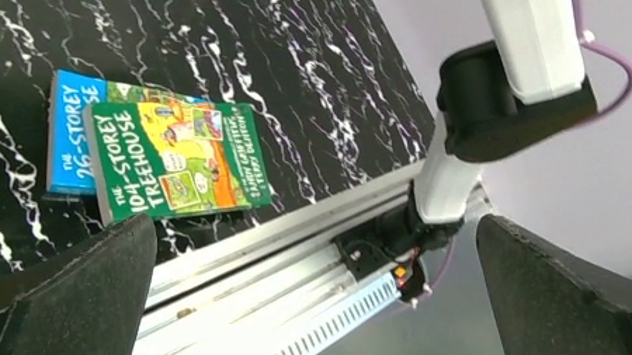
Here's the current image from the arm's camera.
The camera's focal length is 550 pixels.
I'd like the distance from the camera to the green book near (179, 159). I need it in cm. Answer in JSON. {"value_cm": 60.4}
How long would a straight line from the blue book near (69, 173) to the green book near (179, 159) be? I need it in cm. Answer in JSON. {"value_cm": 11.2}
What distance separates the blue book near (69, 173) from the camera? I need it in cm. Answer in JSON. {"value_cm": 54.5}
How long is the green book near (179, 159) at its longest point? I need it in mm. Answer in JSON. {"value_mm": 200}
